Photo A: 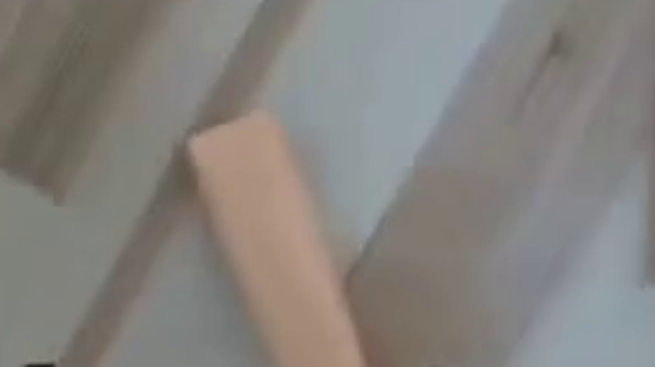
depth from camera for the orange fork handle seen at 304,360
16.8 centimetres
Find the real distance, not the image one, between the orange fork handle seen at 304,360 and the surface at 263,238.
2.6 centimetres
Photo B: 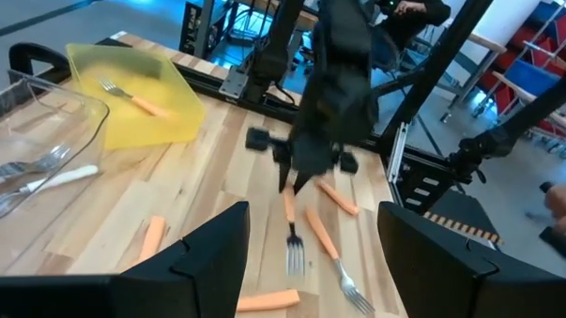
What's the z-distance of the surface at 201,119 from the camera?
56.6 centimetres
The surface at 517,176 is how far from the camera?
337.1 centimetres
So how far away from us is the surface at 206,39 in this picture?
219.1 centimetres
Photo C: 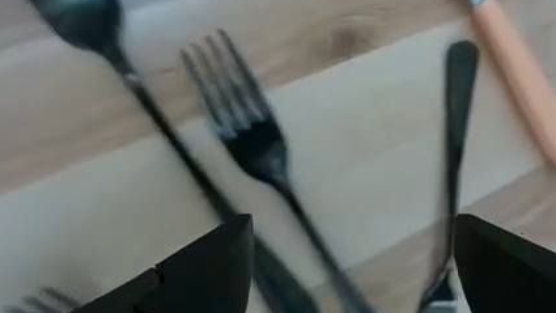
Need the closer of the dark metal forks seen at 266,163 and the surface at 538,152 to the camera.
the dark metal forks seen at 266,163
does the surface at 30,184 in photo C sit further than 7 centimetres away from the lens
yes
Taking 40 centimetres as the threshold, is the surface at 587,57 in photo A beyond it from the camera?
no
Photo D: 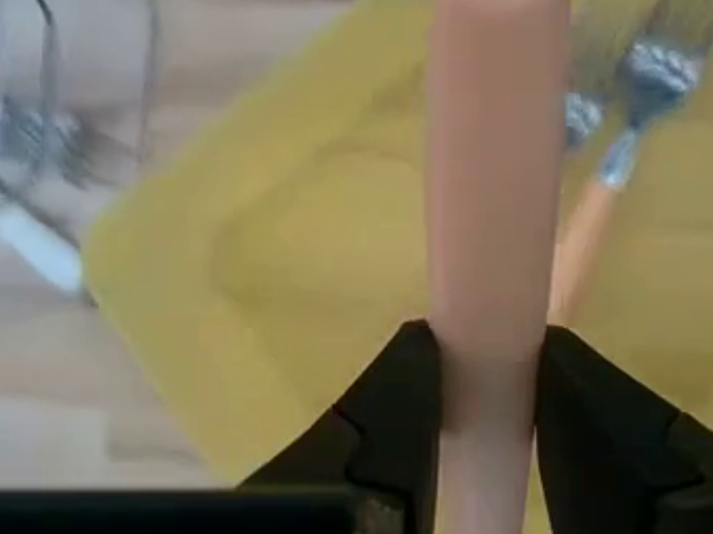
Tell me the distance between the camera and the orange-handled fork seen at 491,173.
8.6 centimetres
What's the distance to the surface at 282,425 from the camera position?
28.4 centimetres
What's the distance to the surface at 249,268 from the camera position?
28.5 centimetres
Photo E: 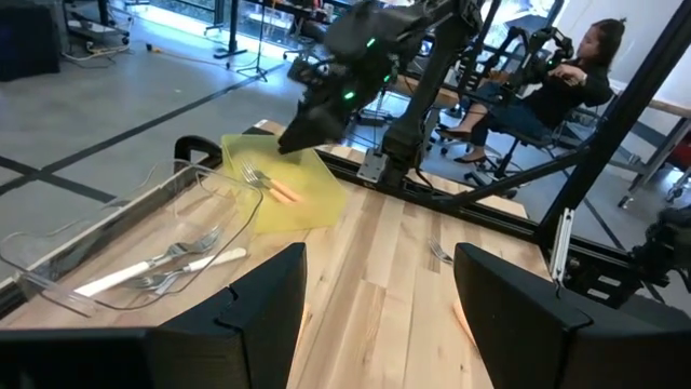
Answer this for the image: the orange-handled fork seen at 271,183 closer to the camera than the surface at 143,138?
yes
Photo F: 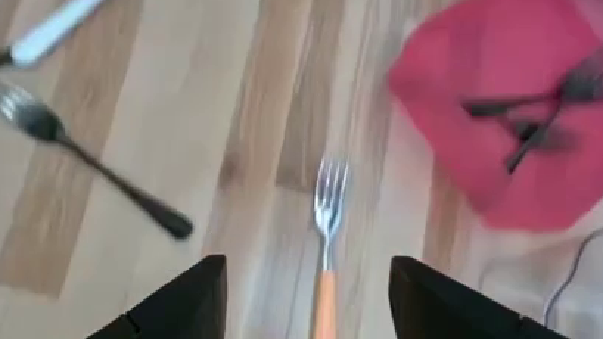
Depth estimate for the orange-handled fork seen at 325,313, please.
35.2 centimetres
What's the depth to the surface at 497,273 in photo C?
8.1 centimetres
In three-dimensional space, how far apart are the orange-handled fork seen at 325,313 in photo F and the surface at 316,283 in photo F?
2.3 centimetres
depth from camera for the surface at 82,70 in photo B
60.2 centimetres
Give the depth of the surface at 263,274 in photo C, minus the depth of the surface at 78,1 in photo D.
-12.7 centimetres
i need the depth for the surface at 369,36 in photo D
26.8 centimetres
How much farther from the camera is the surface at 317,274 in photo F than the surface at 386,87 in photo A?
18.5 centimetres
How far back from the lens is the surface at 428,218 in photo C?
19.6 centimetres
